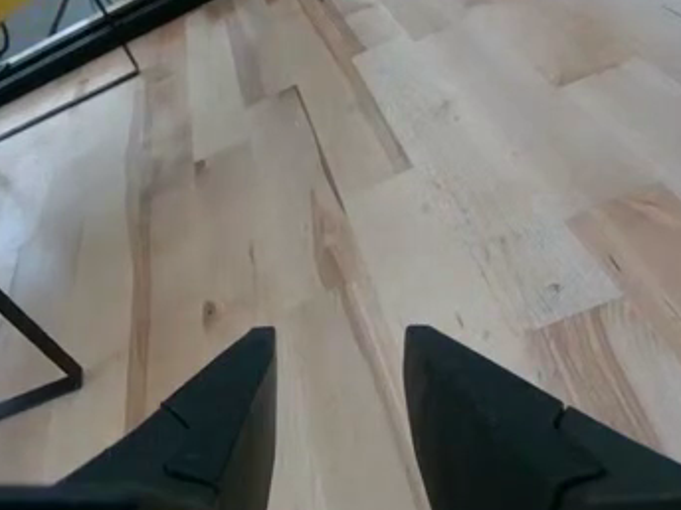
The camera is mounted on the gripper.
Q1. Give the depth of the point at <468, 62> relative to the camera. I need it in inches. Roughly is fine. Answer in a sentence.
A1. It's 16 inches away.

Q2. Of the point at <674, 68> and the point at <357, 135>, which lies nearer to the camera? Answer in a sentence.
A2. The point at <674, 68> is nearer the lens.

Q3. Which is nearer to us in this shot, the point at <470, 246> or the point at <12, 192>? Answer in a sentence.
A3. That would be the point at <470, 246>.

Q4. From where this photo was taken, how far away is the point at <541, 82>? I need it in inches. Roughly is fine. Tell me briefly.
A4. About 14 inches.

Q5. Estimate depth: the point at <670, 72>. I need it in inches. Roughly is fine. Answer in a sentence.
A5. The point at <670, 72> sits about 13 inches away.

